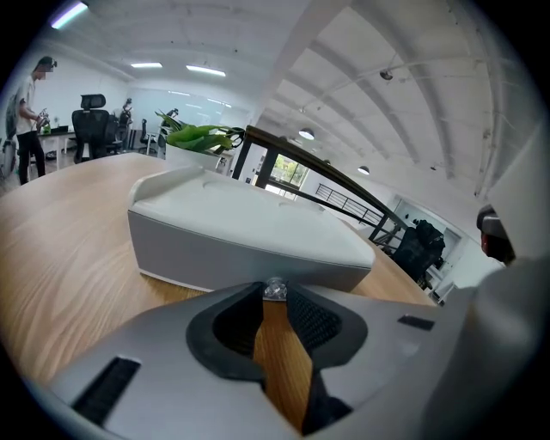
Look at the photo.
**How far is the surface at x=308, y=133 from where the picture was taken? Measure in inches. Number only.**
145.9

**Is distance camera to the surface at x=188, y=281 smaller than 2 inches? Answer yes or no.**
no

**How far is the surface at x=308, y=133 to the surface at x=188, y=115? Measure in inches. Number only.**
163.9

